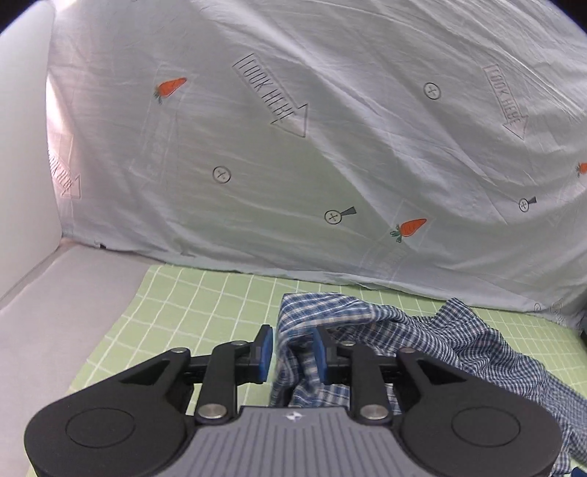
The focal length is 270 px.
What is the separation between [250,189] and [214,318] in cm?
20.2

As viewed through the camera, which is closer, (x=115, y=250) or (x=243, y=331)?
(x=243, y=331)

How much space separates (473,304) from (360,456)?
0.567 metres

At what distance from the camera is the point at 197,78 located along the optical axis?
0.322 metres

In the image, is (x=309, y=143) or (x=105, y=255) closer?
(x=309, y=143)

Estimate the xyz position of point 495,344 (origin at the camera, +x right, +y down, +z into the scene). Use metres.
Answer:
(0.322, 0.124, 0.333)

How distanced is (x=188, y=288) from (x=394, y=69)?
18.16 inches

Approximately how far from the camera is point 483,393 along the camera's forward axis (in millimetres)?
57

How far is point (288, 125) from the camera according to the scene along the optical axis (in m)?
0.347

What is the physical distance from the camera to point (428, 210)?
41.9cm

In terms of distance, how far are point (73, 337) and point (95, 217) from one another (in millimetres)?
291

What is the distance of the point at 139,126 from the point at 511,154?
654 millimetres

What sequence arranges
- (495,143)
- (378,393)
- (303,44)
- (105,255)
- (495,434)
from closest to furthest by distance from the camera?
(495,434)
(378,393)
(303,44)
(495,143)
(105,255)

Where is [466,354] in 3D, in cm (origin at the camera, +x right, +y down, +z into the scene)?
(26.4, 13.3, 34.0)

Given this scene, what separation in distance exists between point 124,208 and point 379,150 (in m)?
0.469

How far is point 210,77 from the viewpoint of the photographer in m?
0.319

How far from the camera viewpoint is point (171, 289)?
39.4cm

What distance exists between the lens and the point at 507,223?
409mm

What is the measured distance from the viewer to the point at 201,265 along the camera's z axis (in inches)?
17.85

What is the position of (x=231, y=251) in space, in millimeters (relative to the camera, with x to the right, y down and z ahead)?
(-106, -27, 470)

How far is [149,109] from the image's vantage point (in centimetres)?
35.7

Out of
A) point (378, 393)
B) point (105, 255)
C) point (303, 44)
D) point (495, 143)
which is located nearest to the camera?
point (378, 393)
